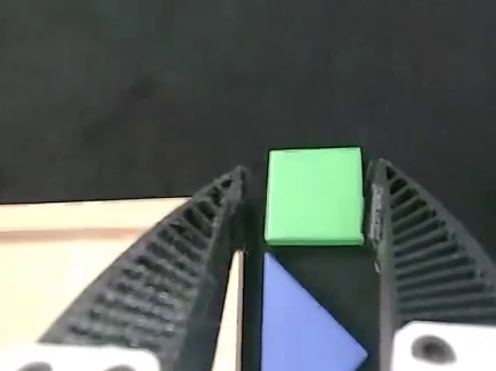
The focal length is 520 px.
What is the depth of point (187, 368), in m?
0.085
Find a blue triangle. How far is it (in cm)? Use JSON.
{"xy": [300, 335], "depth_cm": 17.4}
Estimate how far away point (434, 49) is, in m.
0.226
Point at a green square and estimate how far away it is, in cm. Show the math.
Position in the image: (314, 196)
Edges: (314, 148), (314, 245)
Apparent span = 245 - 148 = 97 px
True span: about 3.6 cm
Distance = focal length * true span / apparent span = 520 * 3.6 / 97 = 19.3 cm
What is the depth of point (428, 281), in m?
0.096
